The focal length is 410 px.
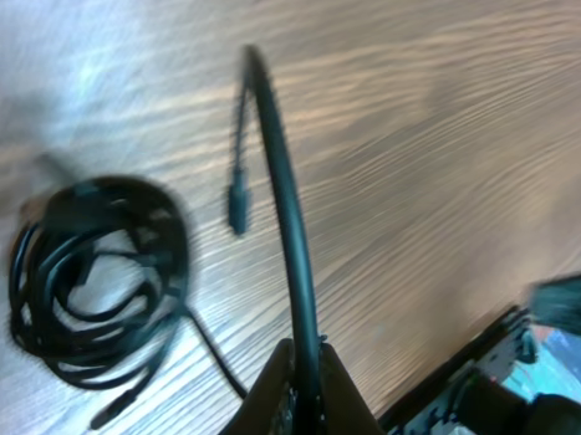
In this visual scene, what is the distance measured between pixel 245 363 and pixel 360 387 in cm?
14.4

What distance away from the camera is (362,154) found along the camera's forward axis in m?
0.336

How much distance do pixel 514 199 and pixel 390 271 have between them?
8.31 inches

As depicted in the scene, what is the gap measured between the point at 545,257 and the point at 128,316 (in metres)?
0.550

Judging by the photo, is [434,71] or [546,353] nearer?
[434,71]

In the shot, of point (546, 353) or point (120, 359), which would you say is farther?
point (546, 353)

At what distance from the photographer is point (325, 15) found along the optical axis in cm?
28.8

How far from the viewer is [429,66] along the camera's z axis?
0.354 meters

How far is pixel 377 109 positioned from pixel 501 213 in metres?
0.240

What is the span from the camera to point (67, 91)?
0.219m

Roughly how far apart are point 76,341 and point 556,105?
556mm

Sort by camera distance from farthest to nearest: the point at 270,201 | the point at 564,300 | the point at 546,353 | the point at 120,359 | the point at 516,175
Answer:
the point at 546,353 > the point at 516,175 > the point at 270,201 > the point at 120,359 > the point at 564,300

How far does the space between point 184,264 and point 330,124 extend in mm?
149

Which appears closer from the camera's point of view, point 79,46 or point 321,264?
point 79,46

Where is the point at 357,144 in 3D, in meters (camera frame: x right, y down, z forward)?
(0.055, -0.060, 0.330)

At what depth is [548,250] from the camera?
55.5 centimetres

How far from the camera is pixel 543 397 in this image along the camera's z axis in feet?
1.235

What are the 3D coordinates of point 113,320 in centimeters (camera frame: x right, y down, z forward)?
(-11.1, 6.5, 26.0)

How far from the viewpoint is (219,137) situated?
0.268 metres

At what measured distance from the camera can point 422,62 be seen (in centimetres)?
34.8

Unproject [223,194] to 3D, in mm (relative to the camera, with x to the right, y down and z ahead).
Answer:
(-45, -16, 279)

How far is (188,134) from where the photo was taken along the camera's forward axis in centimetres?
25.7

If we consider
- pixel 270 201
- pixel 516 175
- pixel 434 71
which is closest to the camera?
pixel 270 201
